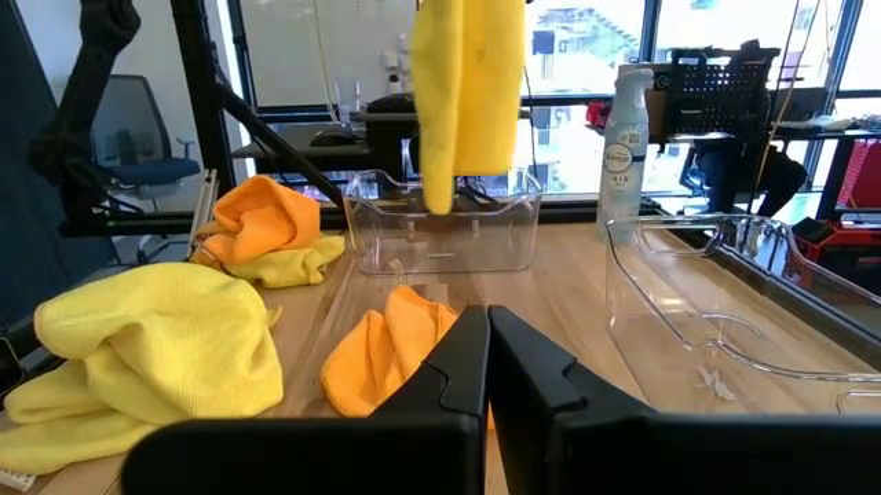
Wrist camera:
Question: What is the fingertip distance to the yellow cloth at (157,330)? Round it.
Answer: 33 centimetres.

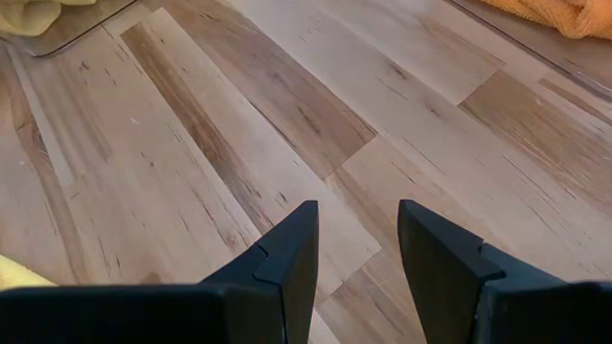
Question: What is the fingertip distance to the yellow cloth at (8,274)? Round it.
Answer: 20 centimetres.

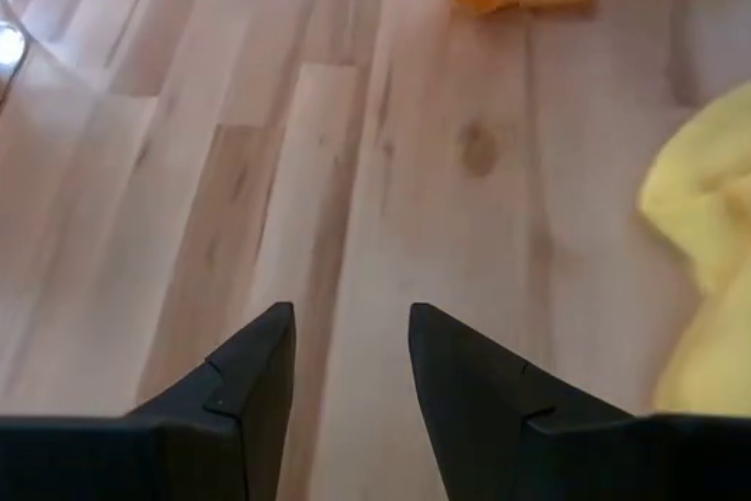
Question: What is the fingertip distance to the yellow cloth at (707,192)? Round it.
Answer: 19 centimetres.

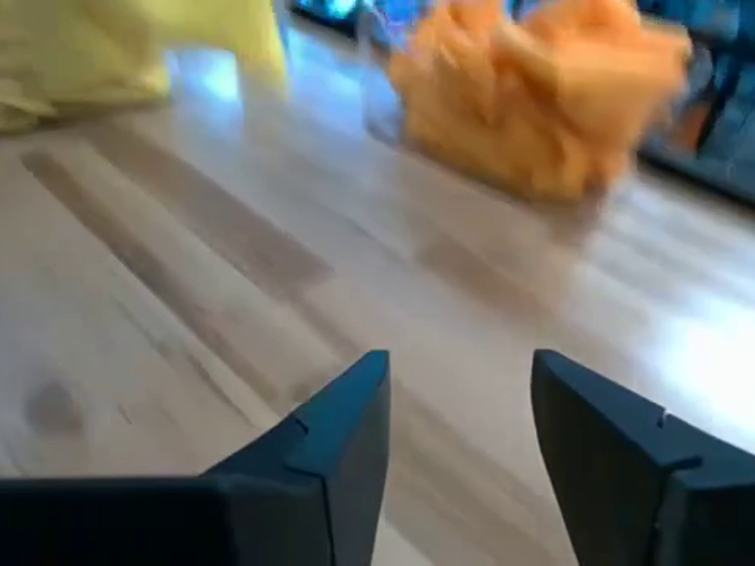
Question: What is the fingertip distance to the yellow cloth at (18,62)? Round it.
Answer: 42 centimetres.

